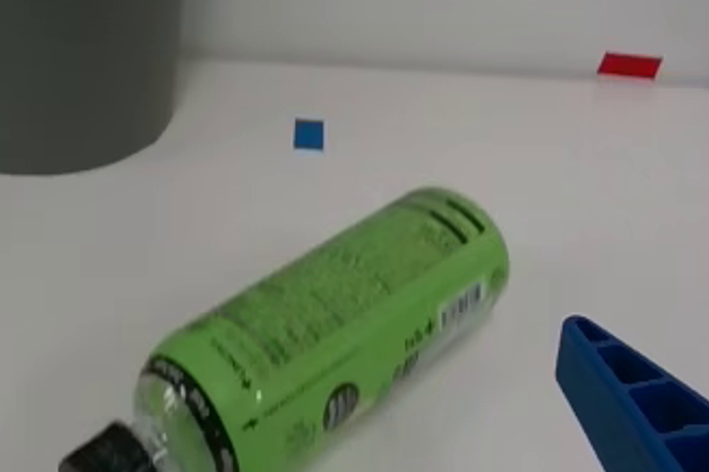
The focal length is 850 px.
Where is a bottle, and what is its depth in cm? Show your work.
Position in the image: (240, 399)
Endpoints: (236, 296), (330, 437)
Size in the image = √((330 - 236)² + (437 - 296)²) = 169 px
Physical size ≈ 6.1 cm
Depth = focal length · physical size / size in the image = 850 · 6.1 / 169 = 30.7 cm
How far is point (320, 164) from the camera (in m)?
0.516
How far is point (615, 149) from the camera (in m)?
0.545
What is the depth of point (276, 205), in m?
0.474
